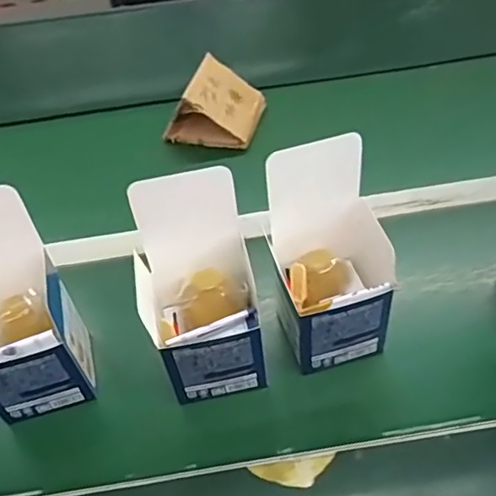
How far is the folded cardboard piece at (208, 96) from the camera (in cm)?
72.0
